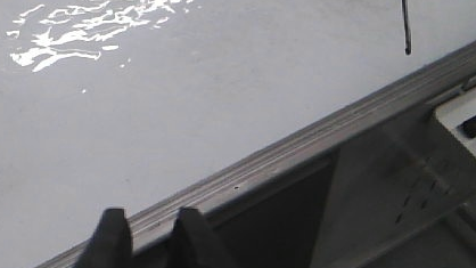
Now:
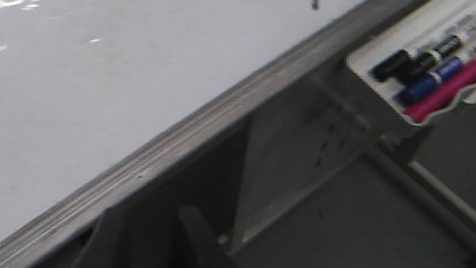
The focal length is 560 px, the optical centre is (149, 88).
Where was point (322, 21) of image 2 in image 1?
[415, 65]
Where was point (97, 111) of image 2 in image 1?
[200, 124]
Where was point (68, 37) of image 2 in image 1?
[182, 57]
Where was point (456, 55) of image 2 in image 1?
out of view
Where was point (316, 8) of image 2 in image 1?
[409, 53]
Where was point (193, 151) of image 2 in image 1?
[283, 171]
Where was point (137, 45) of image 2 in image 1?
[240, 69]
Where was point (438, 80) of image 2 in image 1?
out of view
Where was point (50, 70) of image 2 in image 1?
[164, 84]
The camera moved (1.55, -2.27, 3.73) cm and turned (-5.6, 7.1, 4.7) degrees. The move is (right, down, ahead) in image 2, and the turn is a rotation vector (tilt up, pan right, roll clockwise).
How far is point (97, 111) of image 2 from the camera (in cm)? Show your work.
In image 1: (200, 124)
Lens distortion: small
With the camera's turn undone = (200, 124) rotated by (5.6, -7.1, -4.7) degrees = (131, 68)
Parallax in y = 68 - 111 = -43 px
Pixels from centre = 68 - 88 = -20 px
Depth = (focal length * move down - pixels from centre * move ahead) / parallax = (560 * (-2.27) - (-20) * 3.73) / (-43) = (-1271.2 - (-74.6)) / (-43) = -1196.6 / (-43) = 27.8 cm
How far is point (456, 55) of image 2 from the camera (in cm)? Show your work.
In image 1: out of view, so can't triangulate
Depth: about 49.5 cm
